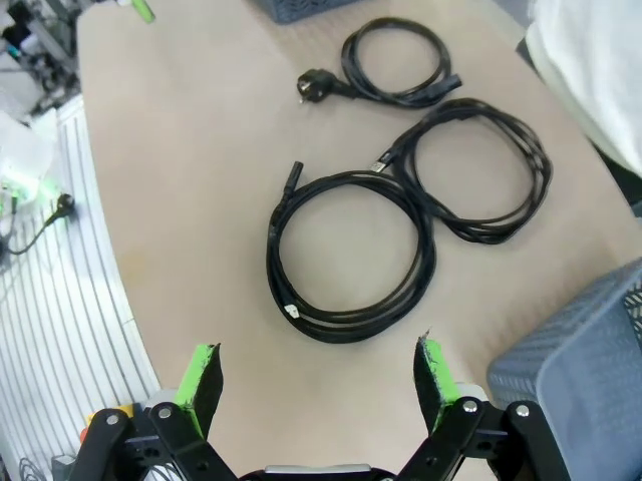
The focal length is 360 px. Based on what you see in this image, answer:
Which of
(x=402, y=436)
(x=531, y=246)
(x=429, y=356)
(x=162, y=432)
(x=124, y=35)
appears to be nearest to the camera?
(x=162, y=432)

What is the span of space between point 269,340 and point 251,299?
4.5cm

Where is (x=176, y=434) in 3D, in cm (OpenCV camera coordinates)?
(-3.8, 4.9, 8.3)

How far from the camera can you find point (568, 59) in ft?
1.15

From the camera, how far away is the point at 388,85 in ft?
1.34

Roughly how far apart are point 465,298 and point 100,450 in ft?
1.10

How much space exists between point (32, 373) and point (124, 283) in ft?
1.25

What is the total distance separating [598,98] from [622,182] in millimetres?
126

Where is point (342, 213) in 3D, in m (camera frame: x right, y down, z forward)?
(0.023, -0.036, 0.370)

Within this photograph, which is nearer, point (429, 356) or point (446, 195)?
point (429, 356)

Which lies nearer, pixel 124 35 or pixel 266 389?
pixel 266 389

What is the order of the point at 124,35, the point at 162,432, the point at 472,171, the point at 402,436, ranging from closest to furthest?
1. the point at 162,432
2. the point at 402,436
3. the point at 472,171
4. the point at 124,35

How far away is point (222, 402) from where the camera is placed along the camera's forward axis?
1.089ft

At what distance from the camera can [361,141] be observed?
15.34 inches

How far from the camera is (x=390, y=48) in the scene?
16.68 inches

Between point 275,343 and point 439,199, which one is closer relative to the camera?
point 275,343

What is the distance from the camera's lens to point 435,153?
0.38m

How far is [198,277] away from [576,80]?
523 mm

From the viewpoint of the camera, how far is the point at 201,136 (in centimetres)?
40.6

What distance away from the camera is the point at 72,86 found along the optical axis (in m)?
1.62

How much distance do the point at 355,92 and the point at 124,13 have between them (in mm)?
474

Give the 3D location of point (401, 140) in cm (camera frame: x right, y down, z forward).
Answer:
(8.6, -11.4, 36.6)

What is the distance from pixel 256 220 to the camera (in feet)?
1.23
